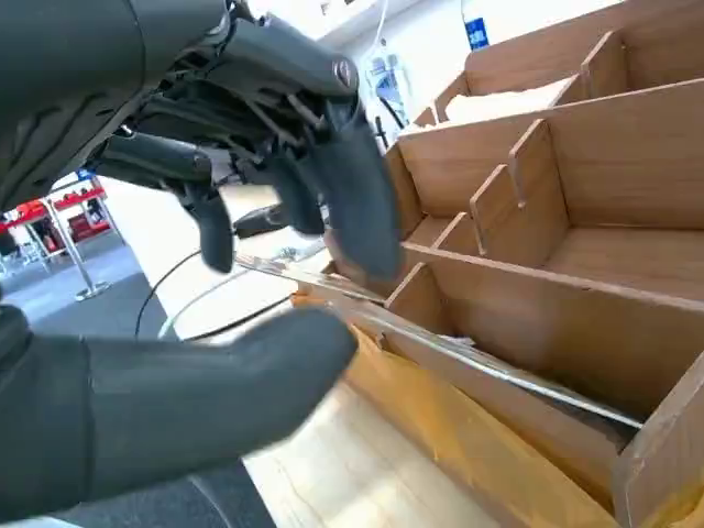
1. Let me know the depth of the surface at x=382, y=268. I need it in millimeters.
The depth is 144 millimeters.
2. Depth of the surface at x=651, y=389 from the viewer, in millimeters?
124 millimeters.
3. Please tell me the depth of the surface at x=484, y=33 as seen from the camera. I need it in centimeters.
55 centimeters from the camera.
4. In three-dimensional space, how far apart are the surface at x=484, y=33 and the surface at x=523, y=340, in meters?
roughly 0.49 meters
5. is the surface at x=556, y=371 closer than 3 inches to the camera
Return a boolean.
False
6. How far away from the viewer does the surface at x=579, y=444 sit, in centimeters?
Roughly 11 centimeters from the viewpoint.
